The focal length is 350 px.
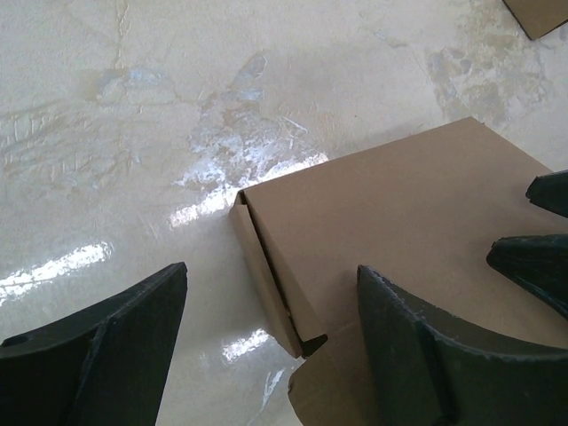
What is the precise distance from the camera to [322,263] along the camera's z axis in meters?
0.158

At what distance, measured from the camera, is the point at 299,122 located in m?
0.260

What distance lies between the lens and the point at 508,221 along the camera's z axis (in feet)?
0.578

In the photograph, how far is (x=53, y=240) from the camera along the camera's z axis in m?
0.205

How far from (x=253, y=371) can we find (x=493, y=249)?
0.166 meters

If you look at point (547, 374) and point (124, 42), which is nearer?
point (547, 374)

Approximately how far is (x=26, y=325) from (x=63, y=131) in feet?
0.384

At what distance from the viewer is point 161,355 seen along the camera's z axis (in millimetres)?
118

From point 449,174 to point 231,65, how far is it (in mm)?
168

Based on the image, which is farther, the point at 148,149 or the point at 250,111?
the point at 250,111

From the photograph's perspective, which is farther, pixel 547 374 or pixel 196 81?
pixel 196 81

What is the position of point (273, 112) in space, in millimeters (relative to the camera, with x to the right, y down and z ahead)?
(-12, -76, 255)

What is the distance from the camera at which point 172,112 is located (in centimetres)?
23.4

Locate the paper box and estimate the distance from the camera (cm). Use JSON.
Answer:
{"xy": [399, 203], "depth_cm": 18.2}

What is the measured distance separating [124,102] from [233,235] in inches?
4.47

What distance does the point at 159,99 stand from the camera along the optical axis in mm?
233

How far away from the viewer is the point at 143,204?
0.222 meters

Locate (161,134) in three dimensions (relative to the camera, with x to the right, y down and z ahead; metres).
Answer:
(-0.085, -0.054, 0.231)
